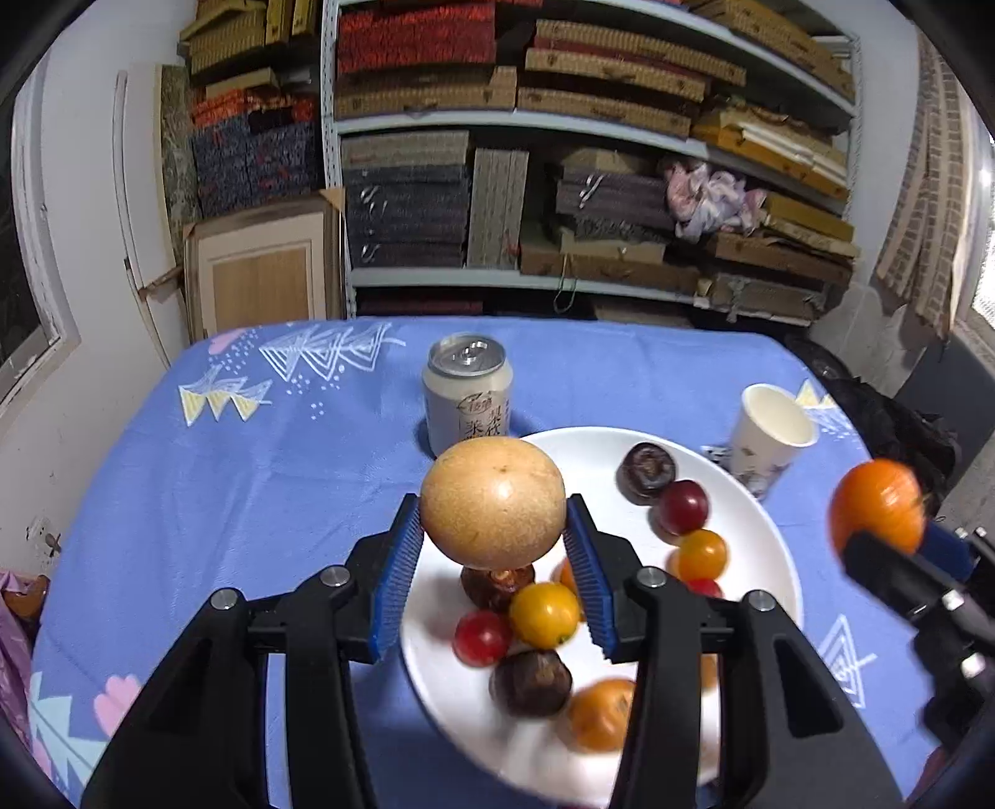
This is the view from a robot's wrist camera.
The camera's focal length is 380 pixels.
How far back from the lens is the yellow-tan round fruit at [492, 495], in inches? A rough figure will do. 4 in
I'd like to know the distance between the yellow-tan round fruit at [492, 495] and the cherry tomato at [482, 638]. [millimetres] 112 mm
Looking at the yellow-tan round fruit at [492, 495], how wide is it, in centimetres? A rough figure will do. 4 cm
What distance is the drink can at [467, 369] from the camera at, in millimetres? 252 mm
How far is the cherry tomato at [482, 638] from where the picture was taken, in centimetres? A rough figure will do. 17 cm
